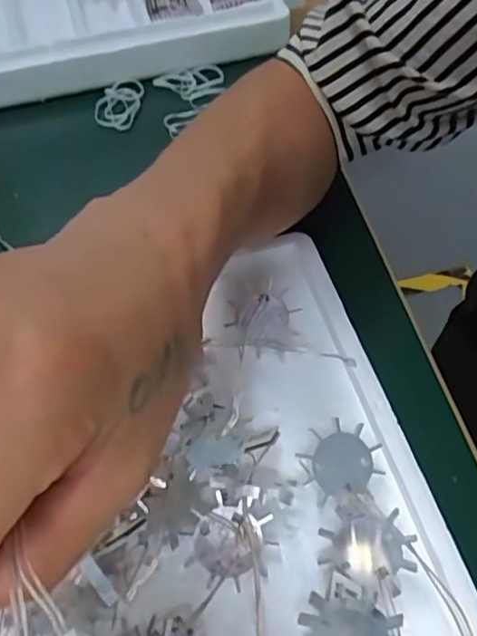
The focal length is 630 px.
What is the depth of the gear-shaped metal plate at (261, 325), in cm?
33.0
